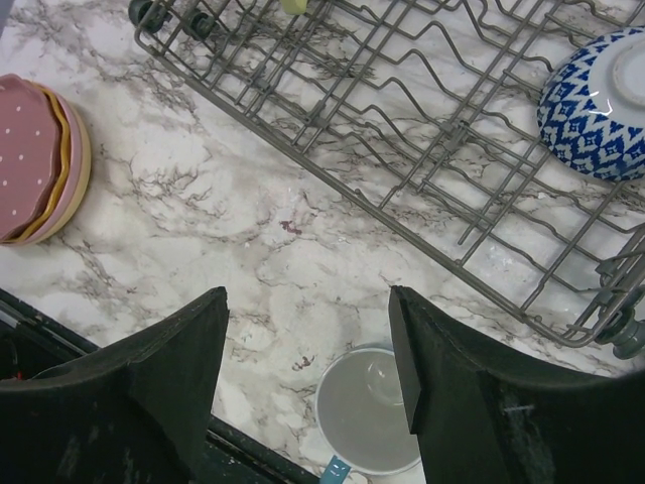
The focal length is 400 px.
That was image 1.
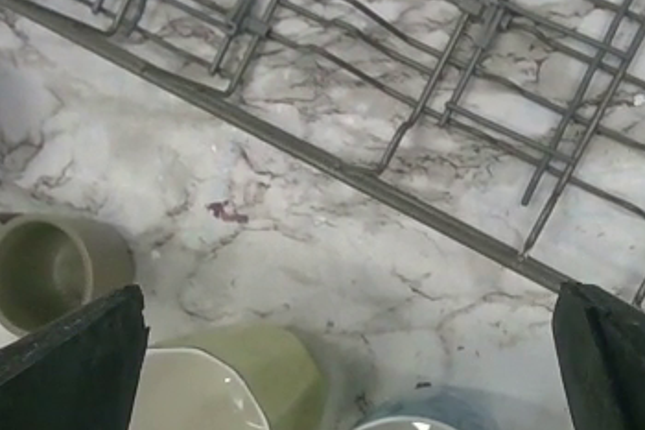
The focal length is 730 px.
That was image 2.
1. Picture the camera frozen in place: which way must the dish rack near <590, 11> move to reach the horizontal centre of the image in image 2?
Left.
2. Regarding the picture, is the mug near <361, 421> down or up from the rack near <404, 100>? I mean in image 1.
Down.
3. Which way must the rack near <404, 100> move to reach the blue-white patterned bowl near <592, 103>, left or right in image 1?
Right.
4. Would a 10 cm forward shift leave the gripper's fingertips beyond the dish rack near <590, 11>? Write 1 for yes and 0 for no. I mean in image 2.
0
